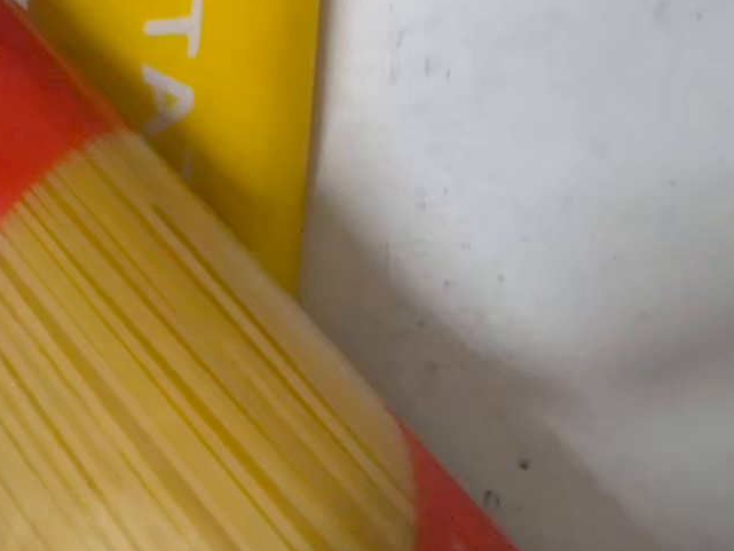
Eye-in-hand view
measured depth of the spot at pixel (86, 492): 13.4cm
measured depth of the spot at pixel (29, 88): 16.1cm
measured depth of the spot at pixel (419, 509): 12.1cm
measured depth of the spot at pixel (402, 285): 15.6cm
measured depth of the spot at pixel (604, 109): 13.5cm
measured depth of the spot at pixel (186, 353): 13.1cm
